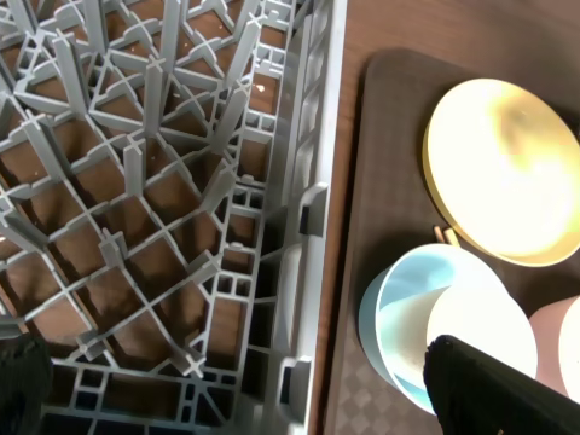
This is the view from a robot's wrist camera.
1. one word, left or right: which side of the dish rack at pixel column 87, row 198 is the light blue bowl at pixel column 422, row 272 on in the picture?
right
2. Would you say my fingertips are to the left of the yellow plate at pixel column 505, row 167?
yes
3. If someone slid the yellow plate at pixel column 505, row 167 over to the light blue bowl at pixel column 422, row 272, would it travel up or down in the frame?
down
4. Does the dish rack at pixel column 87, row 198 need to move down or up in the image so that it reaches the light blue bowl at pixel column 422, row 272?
down
